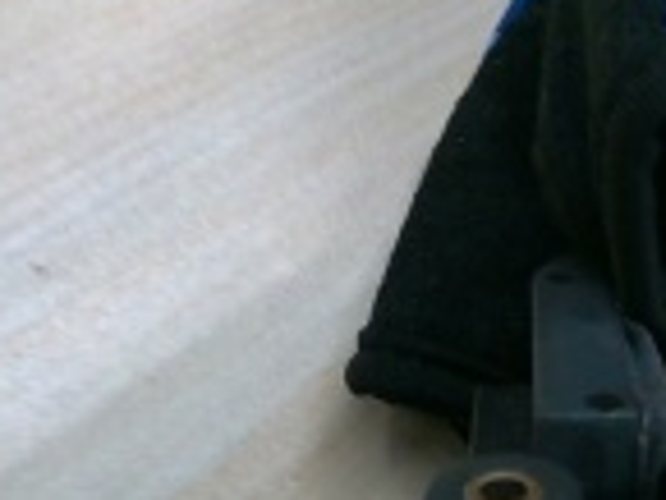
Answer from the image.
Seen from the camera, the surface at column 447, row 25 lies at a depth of 0.160 metres.
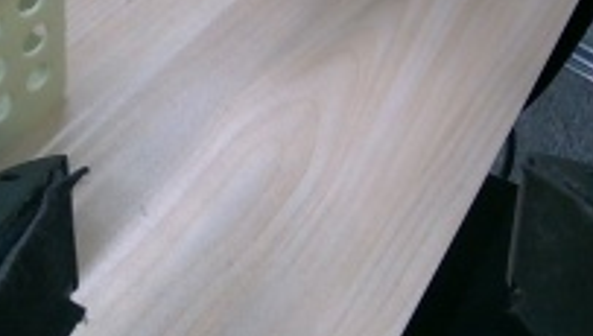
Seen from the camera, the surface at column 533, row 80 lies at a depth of 0.254 metres.
